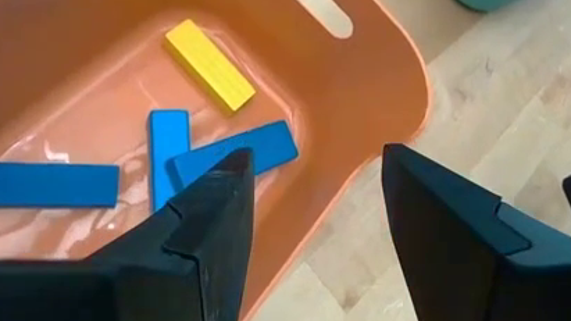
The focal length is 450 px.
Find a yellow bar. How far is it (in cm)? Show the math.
Position in the image: (196, 54)
Endpoints: (173, 29), (245, 103)
Size in pixels = √((245 - 173)² + (103 - 29)²) = 103 px
Real size ≈ 7.2 cm
Distance = focal length · real size / size in pixels = 450 · 7.2 / 103 = 31.5 cm
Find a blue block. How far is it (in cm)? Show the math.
Position in the image: (21, 184)
Endpoints: (49, 163), (49, 207)
Size in pixels = 207 - 163 = 44 px
Real size ≈ 2.5 cm
Distance = focal length · real size / size in pixels = 450 · 2.5 / 44 = 25.6 cm
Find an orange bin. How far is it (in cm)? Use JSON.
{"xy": [29, 77], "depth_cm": 25.1}
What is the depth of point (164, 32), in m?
0.323
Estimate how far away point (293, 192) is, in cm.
30.6
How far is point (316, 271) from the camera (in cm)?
31.1
